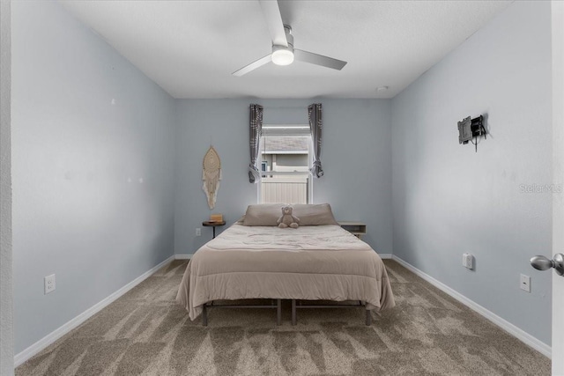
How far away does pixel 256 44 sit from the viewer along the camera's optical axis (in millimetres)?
2566

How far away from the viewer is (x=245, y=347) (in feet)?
5.92

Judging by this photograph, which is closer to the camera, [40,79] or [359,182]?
[40,79]

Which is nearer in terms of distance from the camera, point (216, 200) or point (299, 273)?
point (299, 273)

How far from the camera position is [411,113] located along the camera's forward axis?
353cm

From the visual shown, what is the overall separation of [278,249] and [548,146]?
193 cm

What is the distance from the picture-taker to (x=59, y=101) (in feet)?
6.43

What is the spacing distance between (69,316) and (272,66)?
2.98m

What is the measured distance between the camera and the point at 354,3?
1995mm

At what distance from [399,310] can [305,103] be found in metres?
3.09

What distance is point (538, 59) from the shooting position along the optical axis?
1.76 m

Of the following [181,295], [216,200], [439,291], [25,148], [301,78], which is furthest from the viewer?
[216,200]

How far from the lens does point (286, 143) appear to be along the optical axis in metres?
4.35

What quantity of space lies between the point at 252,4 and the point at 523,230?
2.58 meters

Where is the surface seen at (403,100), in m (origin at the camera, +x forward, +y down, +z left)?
(3.76, -1.24, -1.72)

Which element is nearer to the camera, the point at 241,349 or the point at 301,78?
the point at 241,349

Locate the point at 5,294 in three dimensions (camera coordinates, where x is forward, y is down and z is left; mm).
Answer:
(550, 221, 573)

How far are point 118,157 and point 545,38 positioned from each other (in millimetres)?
3563

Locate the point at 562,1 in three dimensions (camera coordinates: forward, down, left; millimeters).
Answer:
(669, -471, -708)

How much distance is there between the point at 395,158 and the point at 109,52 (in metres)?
3.78

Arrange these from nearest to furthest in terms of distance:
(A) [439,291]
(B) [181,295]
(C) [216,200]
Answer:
(B) [181,295], (A) [439,291], (C) [216,200]

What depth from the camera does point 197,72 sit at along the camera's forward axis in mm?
3195

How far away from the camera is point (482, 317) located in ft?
7.22
